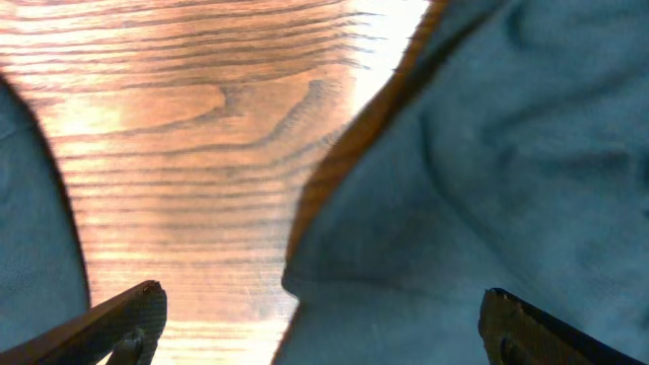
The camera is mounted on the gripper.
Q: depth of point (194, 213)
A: 15.4 centimeters
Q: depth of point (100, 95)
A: 13.6 centimeters
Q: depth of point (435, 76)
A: 12.4 centimeters
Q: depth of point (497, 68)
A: 12.1 centimeters
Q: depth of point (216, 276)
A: 16.7 centimeters
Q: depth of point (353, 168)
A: 14.0 centimeters
